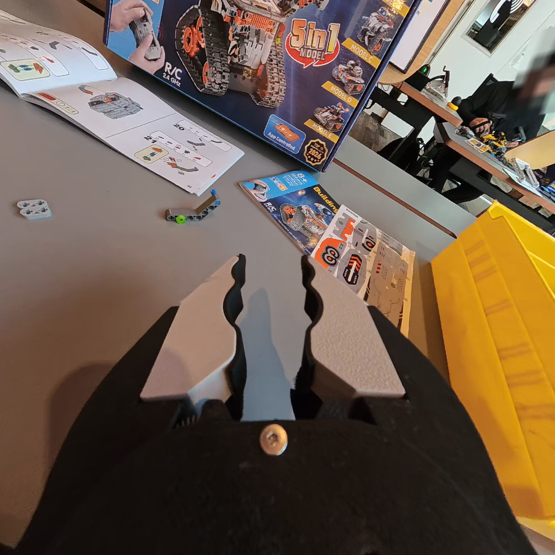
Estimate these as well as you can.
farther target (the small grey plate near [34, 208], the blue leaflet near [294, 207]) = blue leaflet
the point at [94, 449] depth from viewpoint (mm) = 52
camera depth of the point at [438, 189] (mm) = 1928
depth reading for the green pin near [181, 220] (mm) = 212
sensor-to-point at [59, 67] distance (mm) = 249
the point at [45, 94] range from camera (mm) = 224
